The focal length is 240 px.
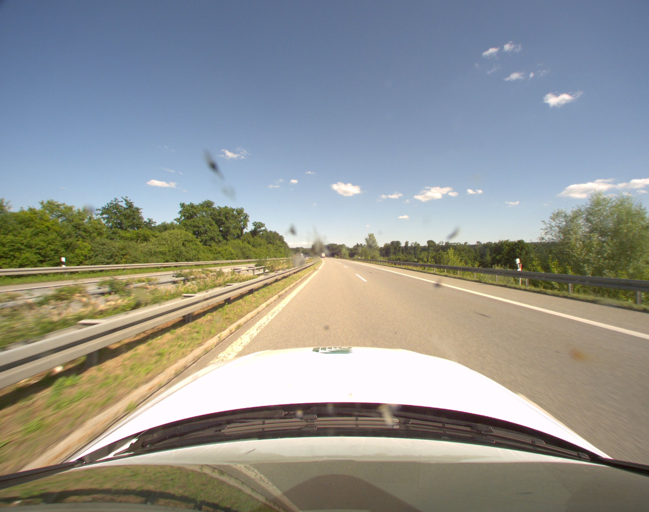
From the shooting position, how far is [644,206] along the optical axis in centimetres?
1181

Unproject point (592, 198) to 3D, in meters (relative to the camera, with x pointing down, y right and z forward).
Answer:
(-3.16, 15.01, 13.87)

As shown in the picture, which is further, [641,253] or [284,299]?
[641,253]

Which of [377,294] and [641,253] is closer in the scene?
[377,294]

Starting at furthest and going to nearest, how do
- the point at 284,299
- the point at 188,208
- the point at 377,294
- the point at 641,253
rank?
the point at 188,208 > the point at 641,253 > the point at 377,294 > the point at 284,299

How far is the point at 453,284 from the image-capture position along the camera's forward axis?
12.1m

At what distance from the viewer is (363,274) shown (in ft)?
62.1

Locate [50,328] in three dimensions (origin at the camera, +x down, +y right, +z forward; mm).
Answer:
(834, -3171, 2769)

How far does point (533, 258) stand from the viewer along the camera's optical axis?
15.1 m

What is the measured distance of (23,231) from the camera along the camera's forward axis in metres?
14.9

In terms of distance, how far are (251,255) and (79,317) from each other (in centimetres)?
5452

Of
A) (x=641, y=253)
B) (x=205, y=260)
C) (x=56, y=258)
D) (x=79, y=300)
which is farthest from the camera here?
(x=205, y=260)

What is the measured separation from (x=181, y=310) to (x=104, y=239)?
73.7 ft

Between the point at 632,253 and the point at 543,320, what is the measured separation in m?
11.5

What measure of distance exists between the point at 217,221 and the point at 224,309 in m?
78.9

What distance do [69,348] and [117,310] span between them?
162 centimetres

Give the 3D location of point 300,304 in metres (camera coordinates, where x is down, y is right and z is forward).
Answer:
(1.55, -0.91, 7.63)

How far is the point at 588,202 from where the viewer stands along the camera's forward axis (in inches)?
549

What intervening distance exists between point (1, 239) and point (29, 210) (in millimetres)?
4325

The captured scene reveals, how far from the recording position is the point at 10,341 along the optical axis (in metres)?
2.28

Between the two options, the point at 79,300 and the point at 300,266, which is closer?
the point at 79,300

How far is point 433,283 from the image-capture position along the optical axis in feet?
41.9

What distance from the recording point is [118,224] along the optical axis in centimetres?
3712
